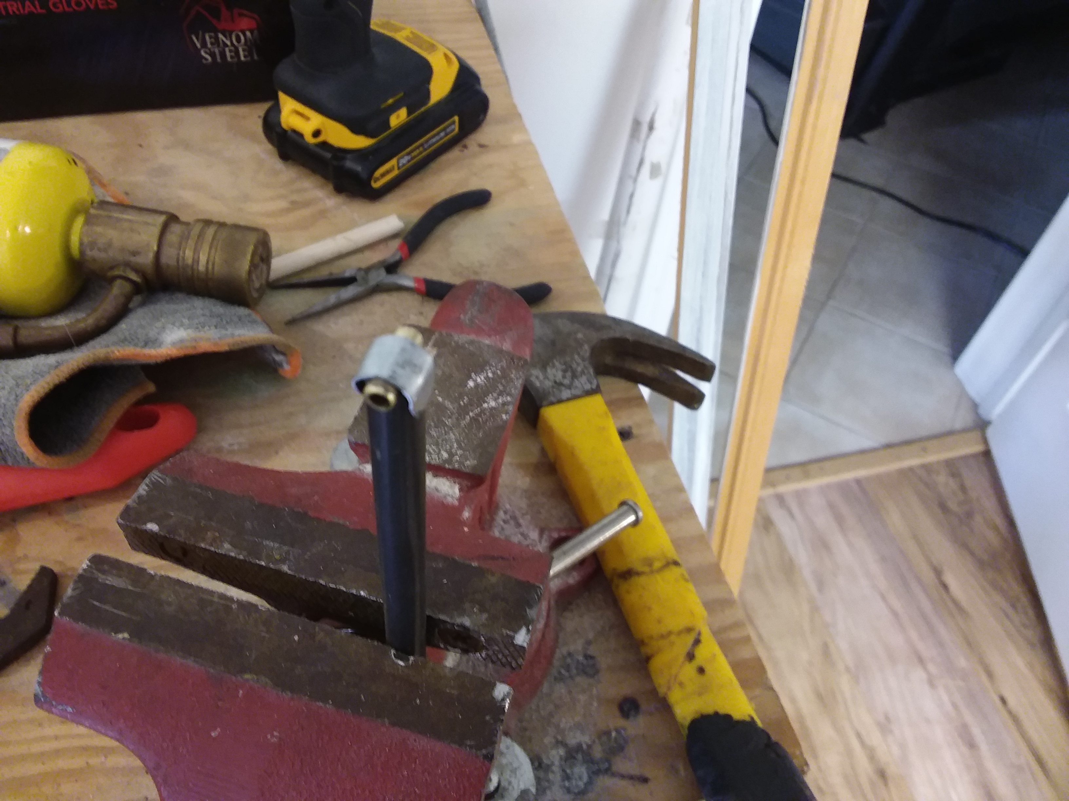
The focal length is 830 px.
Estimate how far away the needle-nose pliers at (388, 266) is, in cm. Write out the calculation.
Opposite edges: (296, 313), (550, 294)
Real span across the line of sight ≈ 14.5 cm
Span in pixels = √((550 − 296)² + (313 − 294)²) = 255 px
Depth = focal length × real span ÷ span in pixels = 830 × 14.5 ÷ 255 = 47.2 cm
